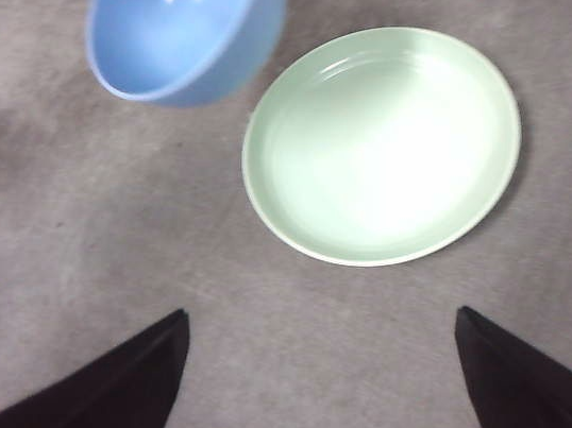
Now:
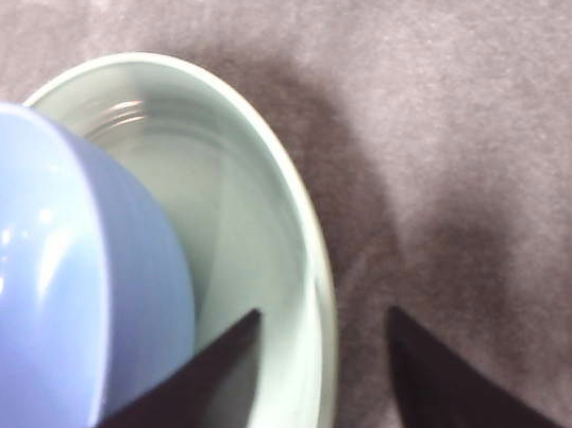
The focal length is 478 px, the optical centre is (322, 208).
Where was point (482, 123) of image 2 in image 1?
[378, 83]
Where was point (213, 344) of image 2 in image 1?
on the gripper
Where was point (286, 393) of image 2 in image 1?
[287, 148]
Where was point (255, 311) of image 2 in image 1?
on the gripper
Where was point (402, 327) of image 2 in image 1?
on the gripper
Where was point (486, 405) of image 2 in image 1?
on the gripper
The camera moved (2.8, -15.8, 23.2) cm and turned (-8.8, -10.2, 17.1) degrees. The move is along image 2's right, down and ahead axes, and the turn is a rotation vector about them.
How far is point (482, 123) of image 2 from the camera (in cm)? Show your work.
In image 1: (378, 83)
Lens distortion: small
With the camera's turn undone = (378, 83) rotated by (8.8, 10.2, -17.1) degrees = (417, -29)
Disparity in y = -29 − 123 = -152 px
Pixels from centre = -29 − 208 = -237 px
Depth = (focal length × move down − pixels from centre × move ahead) / disparity = (478 × (-15.8) − (-237) × 23.2) / (-152) = (-7552.4 − (-5498.4)) / (-152) = -2054 / (-152) = 13.5 cm
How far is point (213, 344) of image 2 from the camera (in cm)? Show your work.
In image 1: it moves with the camera, so can't triangulate
Depth ≈ 10.1 cm
